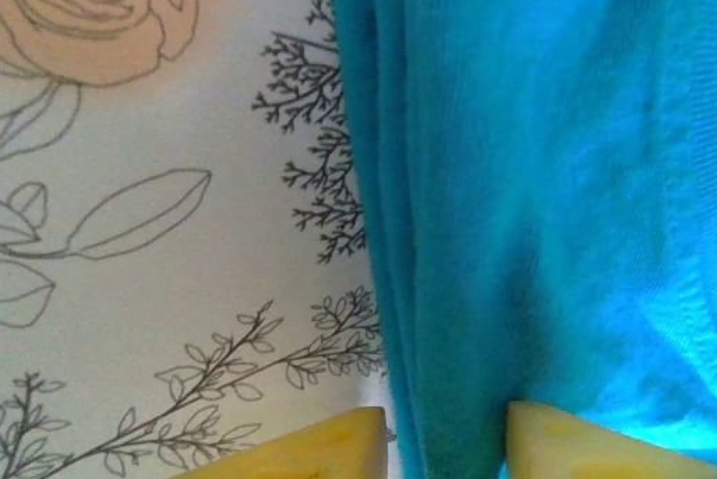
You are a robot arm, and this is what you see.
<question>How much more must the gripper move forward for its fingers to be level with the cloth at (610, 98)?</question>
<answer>2.5 cm.</answer>
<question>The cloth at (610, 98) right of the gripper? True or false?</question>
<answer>True.</answer>
